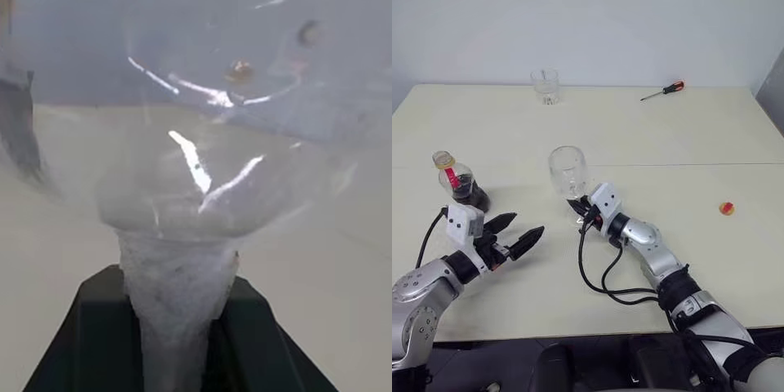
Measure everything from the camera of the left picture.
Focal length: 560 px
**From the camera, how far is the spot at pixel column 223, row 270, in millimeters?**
~72 millimeters.

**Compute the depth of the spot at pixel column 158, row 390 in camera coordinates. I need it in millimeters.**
~76 millimeters.

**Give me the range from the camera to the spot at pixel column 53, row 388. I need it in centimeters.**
~6.2 centimeters.

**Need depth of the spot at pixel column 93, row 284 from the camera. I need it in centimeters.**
~7.7 centimeters.

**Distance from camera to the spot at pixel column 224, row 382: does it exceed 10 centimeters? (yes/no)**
No.

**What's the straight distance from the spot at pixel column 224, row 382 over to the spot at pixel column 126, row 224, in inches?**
~0.9 inches.

